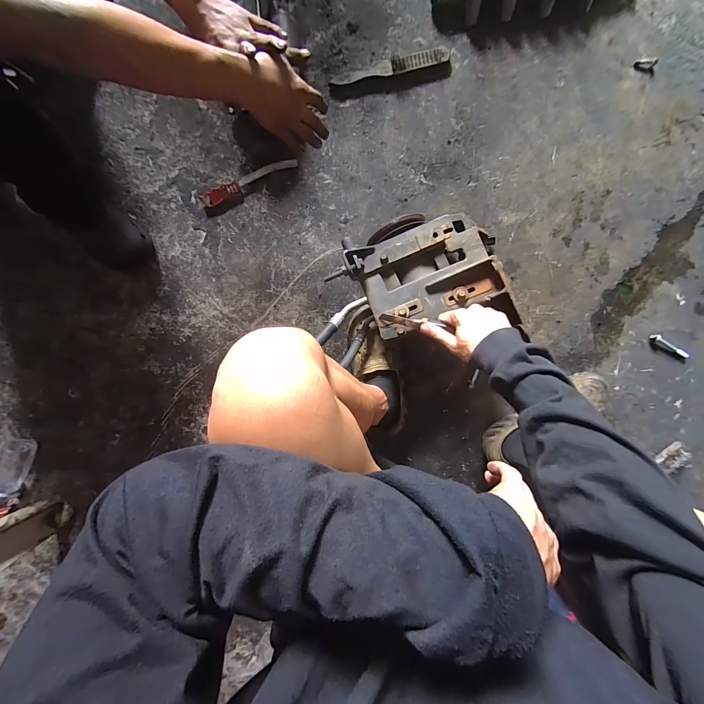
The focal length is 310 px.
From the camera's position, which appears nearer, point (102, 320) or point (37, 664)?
point (37, 664)

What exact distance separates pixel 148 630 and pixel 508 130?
0.919 metres

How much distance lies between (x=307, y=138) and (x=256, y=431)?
0.515m

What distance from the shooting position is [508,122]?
0.668 m

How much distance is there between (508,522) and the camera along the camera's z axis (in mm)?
202

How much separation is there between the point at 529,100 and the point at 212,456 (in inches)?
35.14

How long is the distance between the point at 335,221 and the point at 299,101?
0.816 feet

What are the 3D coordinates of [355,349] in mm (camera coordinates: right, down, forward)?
(7, -5, 601)

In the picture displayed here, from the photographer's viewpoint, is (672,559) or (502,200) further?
(502,200)

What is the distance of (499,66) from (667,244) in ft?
1.762

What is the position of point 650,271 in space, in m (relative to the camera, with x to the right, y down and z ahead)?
(0.667, -0.180, 0.690)

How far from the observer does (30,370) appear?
0.708 metres

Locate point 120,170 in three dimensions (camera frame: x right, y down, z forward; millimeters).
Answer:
(-523, -410, 698)

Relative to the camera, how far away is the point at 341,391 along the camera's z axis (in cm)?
32.5

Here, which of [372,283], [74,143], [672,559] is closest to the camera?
[672,559]

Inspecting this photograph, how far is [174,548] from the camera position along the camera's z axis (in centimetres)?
17.7

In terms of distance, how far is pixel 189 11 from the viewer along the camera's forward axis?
1.451 ft

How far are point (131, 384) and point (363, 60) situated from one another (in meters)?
0.900

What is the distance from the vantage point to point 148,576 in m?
0.170

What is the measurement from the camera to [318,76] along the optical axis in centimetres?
67.7

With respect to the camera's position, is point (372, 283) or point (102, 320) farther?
point (102, 320)

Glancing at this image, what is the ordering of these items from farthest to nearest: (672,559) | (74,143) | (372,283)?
(74,143) > (372,283) > (672,559)

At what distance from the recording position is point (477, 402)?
2.378ft
